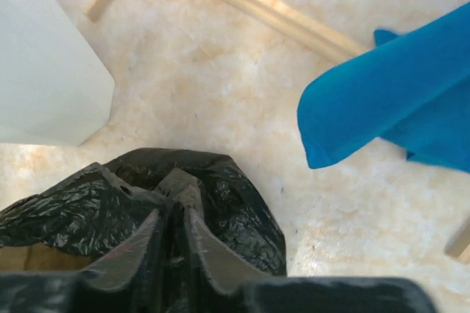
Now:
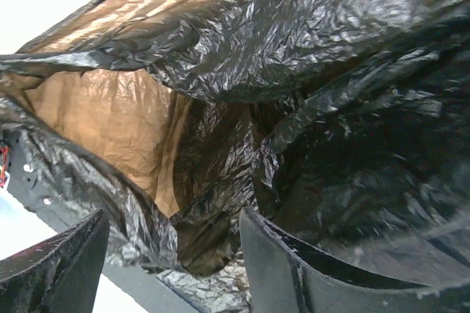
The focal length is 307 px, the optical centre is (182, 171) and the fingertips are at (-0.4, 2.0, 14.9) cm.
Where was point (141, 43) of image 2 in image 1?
[35, 227]
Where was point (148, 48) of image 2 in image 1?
[40, 230]
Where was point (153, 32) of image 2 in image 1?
[42, 221]
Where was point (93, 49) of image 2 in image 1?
[1, 235]
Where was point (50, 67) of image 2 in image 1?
out of view
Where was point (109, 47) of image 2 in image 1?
[13, 232]
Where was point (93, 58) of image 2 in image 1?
[1, 241]
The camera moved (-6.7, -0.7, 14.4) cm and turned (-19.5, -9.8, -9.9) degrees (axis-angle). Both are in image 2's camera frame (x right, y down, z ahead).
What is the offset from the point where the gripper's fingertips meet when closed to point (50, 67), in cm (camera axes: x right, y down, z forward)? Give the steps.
Match in image 1: out of view, so can't triangulate
Depth ≈ 18.3 cm
Right of the camera = (x - centre x) · depth / focal length = (50 - 182) · 18.3 / 307 = -7.9 cm
Down from the camera = (y - centre y) · depth / focal length = (67 - 171) · 18.3 / 307 = -6.2 cm
From the fingertips = (right, down, depth) - fingertips = (-7.9, -6.2, 18.3) - (-0.4, 2.0, 14.9) = (-7.5, -8.2, 3.4) cm
If I closed now, would that point be between the fingertips? no
